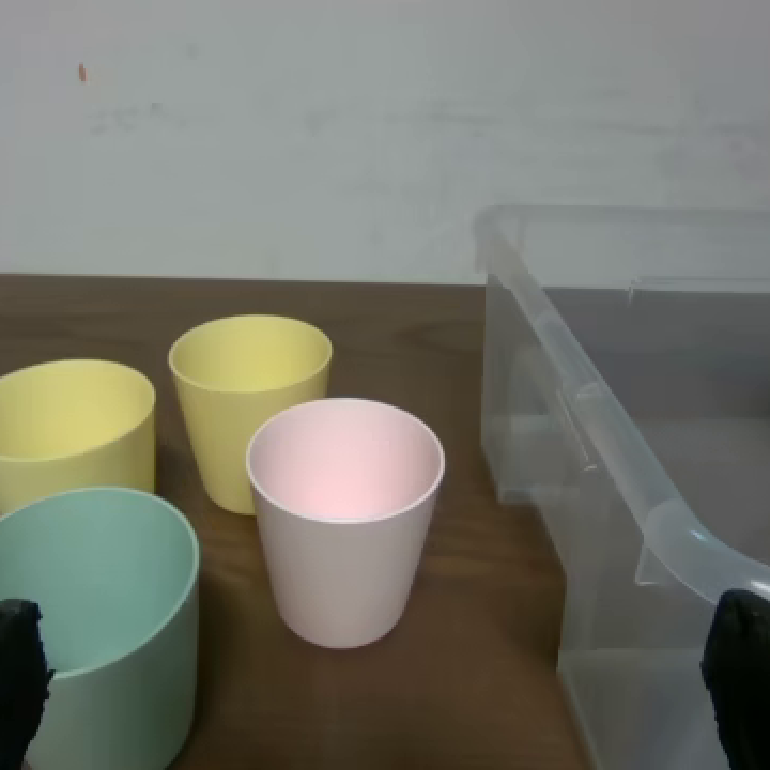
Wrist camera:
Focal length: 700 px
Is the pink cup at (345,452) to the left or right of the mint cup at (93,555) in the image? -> Right
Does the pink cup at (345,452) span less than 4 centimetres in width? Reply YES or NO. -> NO
